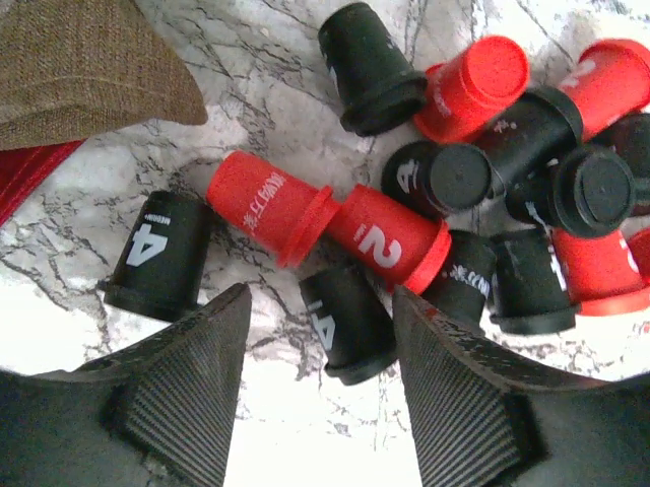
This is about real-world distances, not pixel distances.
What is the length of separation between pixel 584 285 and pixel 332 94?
0.135m

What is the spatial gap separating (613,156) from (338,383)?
14.2 centimetres

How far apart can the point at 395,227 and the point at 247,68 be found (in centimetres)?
8.9

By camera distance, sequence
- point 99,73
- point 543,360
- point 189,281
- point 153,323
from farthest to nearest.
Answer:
point 543,360 > point 153,323 > point 189,281 > point 99,73

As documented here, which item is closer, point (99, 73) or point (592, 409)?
point (592, 409)

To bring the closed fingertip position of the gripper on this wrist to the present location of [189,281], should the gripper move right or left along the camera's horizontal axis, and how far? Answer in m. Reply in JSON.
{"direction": "left", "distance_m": 0.041}

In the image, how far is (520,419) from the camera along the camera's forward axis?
2.02 inches

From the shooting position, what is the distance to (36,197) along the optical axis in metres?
0.150

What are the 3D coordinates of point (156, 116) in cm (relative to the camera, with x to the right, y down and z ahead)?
(-5.0, -3.8, 11.7)

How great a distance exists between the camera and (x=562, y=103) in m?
0.155

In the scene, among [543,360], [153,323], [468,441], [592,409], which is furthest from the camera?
[543,360]

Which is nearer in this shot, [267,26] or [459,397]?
[459,397]

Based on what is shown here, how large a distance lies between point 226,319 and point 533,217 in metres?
0.134

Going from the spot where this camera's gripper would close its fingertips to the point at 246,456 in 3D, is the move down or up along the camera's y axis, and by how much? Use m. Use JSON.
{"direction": "down", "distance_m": 0.073}

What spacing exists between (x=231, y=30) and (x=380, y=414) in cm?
17.7

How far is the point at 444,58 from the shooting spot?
7.02 inches

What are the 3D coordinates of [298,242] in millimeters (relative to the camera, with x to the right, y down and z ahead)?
(-9, -1, 137)

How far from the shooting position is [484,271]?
0.514 feet

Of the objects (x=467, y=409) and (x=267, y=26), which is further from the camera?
(x=267, y=26)

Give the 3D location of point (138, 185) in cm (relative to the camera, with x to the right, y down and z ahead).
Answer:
(-7.4, -2.4, 15.6)

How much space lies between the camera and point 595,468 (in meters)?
0.042

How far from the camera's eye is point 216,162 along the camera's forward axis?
0.530ft

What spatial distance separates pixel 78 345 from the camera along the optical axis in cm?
15.5

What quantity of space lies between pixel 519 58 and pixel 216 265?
138mm

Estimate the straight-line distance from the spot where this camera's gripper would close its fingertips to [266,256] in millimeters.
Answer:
28

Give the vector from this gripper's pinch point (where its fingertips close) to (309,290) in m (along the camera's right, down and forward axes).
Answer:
(0.000, 0.000, 0.003)

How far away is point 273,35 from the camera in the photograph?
0.164 meters
